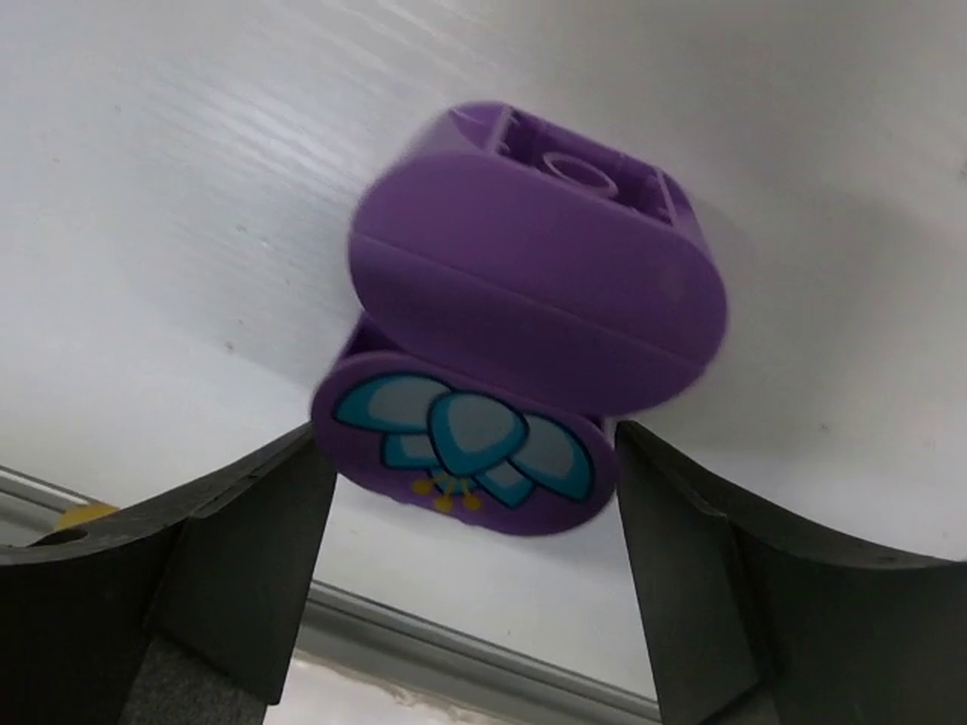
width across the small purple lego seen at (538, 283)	6.0 cm
